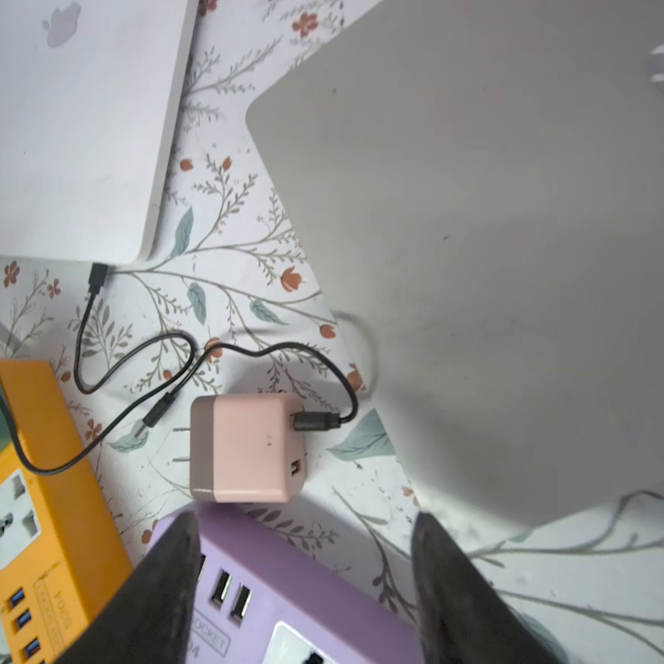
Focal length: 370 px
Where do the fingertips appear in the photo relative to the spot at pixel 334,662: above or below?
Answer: Above.
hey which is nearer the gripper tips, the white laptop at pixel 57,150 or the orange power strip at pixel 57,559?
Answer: The orange power strip.
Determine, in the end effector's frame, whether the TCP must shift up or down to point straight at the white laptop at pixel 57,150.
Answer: Up.
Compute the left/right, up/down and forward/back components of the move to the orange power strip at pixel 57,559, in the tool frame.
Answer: Left: 11.5 cm; down: 7.9 cm; forward: 4.5 cm.
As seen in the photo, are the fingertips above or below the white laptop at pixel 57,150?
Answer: Below.
